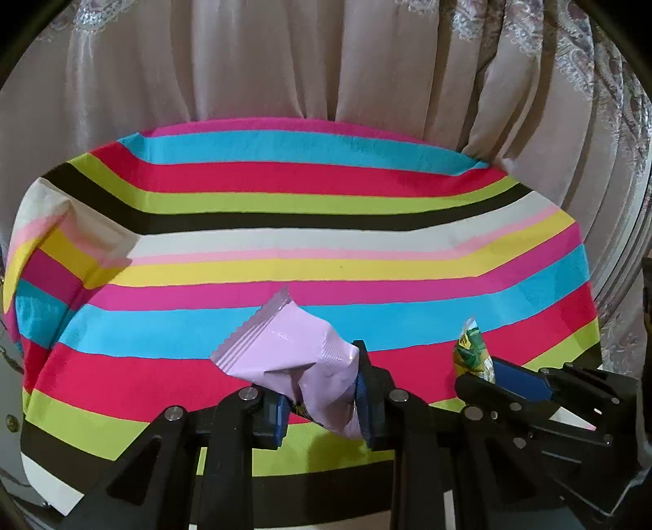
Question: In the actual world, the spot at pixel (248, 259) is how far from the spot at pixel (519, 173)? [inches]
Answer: 24.0 inches

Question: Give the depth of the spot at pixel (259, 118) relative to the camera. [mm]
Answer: 393 millimeters

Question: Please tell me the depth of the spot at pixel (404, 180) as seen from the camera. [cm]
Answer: 47.0 centimeters

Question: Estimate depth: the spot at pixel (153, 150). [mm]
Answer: 359 millimeters

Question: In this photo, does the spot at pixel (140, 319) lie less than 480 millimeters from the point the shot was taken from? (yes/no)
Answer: yes

